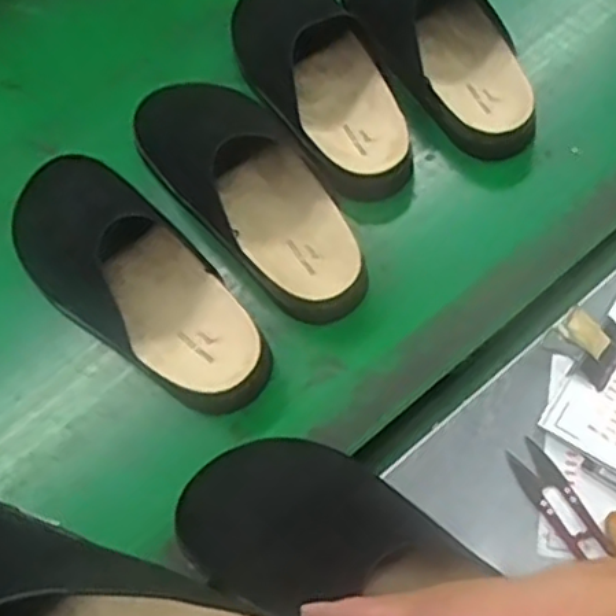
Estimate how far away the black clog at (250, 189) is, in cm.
66.8
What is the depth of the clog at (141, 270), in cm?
62.2
